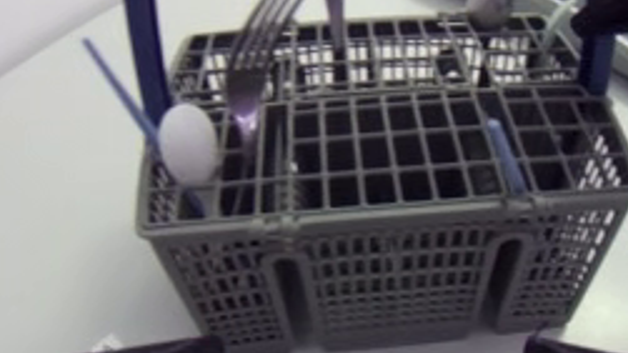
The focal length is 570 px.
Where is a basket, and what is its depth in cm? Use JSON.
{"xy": [369, 241], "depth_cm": 23.3}
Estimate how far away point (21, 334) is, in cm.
30.6
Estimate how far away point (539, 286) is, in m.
0.280
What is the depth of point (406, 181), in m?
0.241
